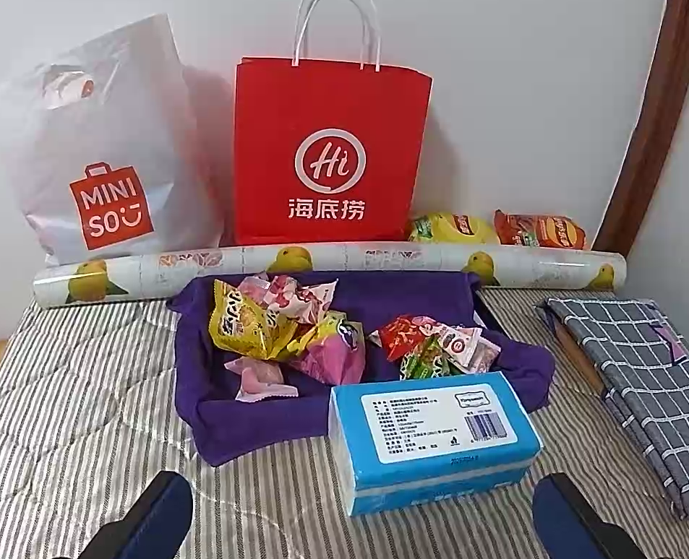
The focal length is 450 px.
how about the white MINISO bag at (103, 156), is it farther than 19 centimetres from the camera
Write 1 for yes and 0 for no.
1
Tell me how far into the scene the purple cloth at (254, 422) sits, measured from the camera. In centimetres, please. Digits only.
34.2
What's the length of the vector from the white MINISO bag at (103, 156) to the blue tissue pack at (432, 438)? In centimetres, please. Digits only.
43.8
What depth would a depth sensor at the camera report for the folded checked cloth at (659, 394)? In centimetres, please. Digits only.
41.7
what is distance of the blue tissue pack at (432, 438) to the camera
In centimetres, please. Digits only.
30.5
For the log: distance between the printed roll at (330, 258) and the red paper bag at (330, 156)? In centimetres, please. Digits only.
12.4
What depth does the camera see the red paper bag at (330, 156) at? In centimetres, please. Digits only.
52.2
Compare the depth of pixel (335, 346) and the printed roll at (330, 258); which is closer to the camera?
pixel (335, 346)
